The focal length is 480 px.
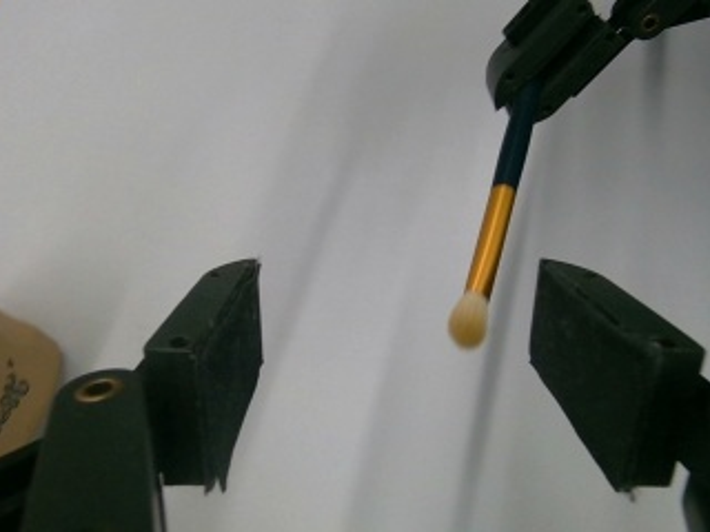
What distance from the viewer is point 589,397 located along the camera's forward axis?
0.272ft

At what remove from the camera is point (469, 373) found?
230 millimetres

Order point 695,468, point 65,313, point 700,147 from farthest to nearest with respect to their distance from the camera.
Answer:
point 700,147 → point 65,313 → point 695,468

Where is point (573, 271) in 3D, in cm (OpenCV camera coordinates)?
(4.3, 0.1, 9.5)

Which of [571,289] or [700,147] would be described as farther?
[700,147]

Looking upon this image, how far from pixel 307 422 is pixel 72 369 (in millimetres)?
123

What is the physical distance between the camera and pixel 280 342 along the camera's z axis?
0.784 feet

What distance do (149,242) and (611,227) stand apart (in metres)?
0.25

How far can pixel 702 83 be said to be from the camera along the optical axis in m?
0.29

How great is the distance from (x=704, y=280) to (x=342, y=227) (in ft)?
0.61

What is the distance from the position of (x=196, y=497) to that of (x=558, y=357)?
18.5cm

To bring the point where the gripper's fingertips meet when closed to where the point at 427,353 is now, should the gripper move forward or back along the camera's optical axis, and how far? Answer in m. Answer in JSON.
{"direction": "forward", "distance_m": 0.121}

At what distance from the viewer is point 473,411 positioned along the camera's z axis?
0.733ft

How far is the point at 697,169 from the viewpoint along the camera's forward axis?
0.27 m

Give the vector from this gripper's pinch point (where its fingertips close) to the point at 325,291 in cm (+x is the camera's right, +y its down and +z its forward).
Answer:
(-2.3, 0.6, 13.4)

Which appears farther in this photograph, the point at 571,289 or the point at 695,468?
the point at 571,289

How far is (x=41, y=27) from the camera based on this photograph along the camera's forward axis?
328 mm

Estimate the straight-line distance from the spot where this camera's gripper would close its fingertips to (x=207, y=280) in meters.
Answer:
0.04

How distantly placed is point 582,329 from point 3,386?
221mm

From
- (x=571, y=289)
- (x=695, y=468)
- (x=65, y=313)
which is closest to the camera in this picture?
(x=695, y=468)

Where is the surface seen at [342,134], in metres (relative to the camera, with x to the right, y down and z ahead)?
(-0.007, -0.078, 0.284)

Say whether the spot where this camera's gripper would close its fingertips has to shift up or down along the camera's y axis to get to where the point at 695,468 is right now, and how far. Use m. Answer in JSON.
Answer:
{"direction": "down", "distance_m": 0.021}

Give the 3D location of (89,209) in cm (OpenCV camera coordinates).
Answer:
(-15.2, -3.2, 27.2)

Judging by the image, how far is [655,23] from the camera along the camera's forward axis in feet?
0.49

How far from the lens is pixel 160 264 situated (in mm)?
257

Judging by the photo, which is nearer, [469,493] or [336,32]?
[469,493]

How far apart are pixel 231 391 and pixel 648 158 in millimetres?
274
